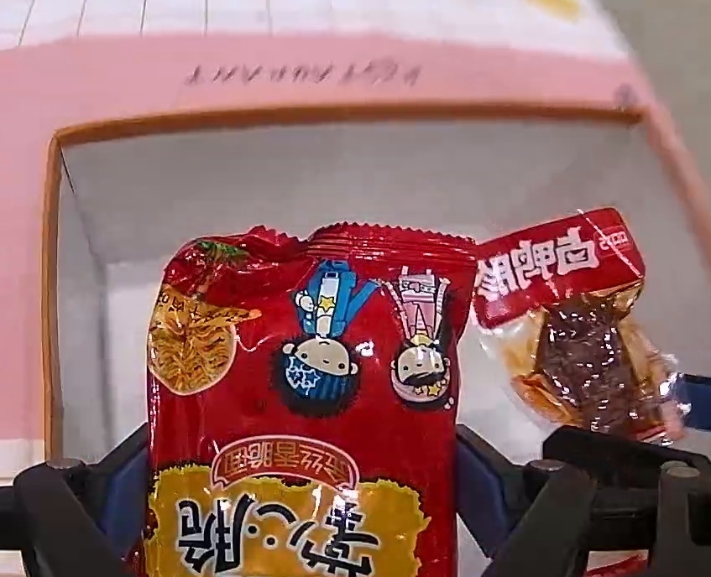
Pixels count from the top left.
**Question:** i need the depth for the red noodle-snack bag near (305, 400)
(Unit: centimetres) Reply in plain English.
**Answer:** Along the camera's viewing axis, the red noodle-snack bag near (305, 400) is 12.4 centimetres out.

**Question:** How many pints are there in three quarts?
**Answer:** There are six pints in three quarts.

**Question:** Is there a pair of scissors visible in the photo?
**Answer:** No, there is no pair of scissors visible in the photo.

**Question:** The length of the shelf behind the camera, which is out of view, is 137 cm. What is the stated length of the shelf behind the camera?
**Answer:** 137 cm

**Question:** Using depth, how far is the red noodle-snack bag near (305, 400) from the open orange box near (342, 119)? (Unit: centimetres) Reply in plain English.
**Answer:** The vector from the red noodle-snack bag near (305, 400) to the open orange box near (342, 119) has a length of 17.0 centimetres.

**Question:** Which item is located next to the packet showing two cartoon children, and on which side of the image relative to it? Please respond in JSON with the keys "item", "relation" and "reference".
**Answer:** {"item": "small clear-and-red packet containing dark brown food", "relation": "to the right of", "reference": "red packet with two cartoon children"}

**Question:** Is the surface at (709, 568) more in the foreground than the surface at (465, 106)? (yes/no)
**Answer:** yes

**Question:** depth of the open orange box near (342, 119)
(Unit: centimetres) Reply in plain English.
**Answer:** The distance between the camera and the open orange box near (342, 119) comes out to 26.4 centimetres.

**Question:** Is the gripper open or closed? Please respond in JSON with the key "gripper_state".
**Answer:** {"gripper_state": "open"}

